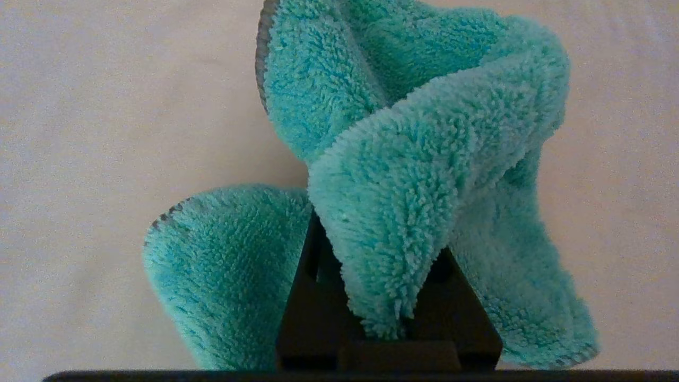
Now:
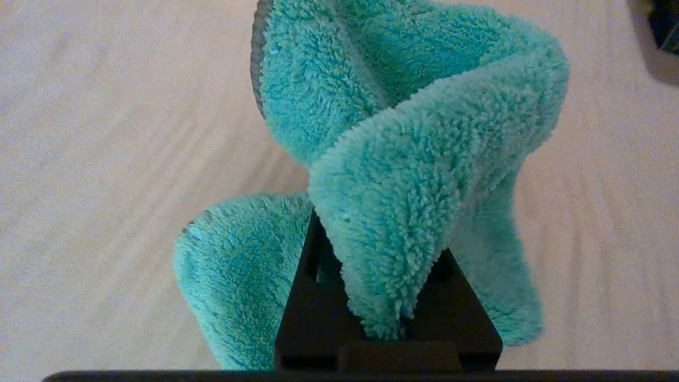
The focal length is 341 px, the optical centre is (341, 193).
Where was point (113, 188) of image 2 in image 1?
out of view
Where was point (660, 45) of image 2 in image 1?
out of view
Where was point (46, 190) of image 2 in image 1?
out of view
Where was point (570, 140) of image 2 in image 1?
out of view
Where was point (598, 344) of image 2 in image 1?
out of view
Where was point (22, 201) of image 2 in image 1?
out of view
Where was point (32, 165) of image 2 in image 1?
out of view
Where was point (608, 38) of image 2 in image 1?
out of view
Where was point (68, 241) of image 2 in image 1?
out of view
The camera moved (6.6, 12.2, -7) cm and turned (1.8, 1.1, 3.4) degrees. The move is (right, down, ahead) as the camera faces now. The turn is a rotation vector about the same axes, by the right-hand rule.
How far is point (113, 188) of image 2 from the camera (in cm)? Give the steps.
Same point in image 1: out of view, so can't triangulate
Depth by eye: about 15.0 cm
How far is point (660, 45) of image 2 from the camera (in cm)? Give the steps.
Same point in image 1: out of view, so can't triangulate
Depth by eye: about 26.8 cm
